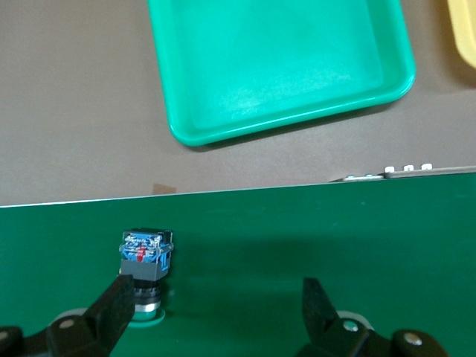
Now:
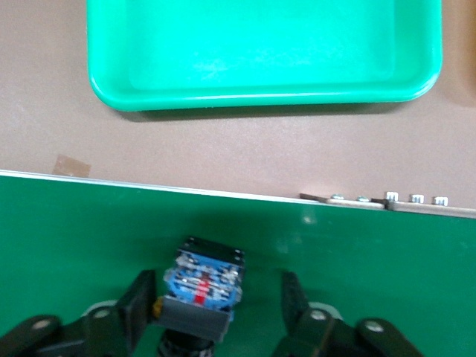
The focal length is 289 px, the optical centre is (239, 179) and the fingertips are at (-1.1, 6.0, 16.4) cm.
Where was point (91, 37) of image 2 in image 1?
[167, 101]
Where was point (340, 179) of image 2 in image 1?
[357, 166]
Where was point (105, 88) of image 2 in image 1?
[180, 132]
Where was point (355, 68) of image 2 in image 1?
[353, 84]
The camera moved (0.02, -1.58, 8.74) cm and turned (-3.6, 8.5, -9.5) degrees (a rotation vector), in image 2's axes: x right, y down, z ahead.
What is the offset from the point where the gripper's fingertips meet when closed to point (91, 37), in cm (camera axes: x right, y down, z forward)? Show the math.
Match in image 1: (167, 101)
Lens distortion: small
Corrected for the turn = (167, 101) rotated by (3.6, -8.5, 9.5) degrees = (134, 62)
Disparity in x = 134 - 91 = 43 px
Pixels from centre = 134 - 239 = -105 px
Depth = (focal length × move right - pixels from centre × move ahead) / disparity = (289 × 0.02 - (-105) × 8.74) / 43 = (5.78 - (-917.7)) / 43 = 923.48 / 43 = 21.5 cm
Right of the camera ≈ -11.2 cm
Down from the camera ≈ -10.7 cm
From the fingertips = (right, down, depth) - fingertips = (-11.2, -10.7, 21.5) - (-1.1, 6.0, 16.4) = (-10.1, -16.7, 5.1) cm
Between the fingers? no
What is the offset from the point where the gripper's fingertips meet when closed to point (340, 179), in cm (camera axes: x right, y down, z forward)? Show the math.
Match in image 1: (357, 166)
Lens distortion: small
Corrected for the turn = (357, 166) rotated by (3.6, -8.5, 9.5) degrees = (312, 164)
Disparity in x = 312 - 340 = -28 px
Pixels from centre = 312 - 239 = 73 px
Depth = (focal length × move right - pixels from centre × move ahead) / disparity = (289 × 0.02 - 73 × 8.74) / (-28) = (5.78 - 638.02) / (-28) = -632.24 / (-28) = 22.6 cm
Right of the camera = (x - centre x) × depth / focal length = (340 - 239) × 22.6 / 289 = 7.9 cm
Down from the camera = (y - centre y) × depth / focal length = (179 - 179) × 22.6 / 289 = 0.0 cm
From the fingertips = (right, down, depth) - fingertips = (7.9, 0.0, 22.6) - (-1.1, 6.0, 16.4) = (9.0, -6.0, 6.2) cm
Between the fingers? no
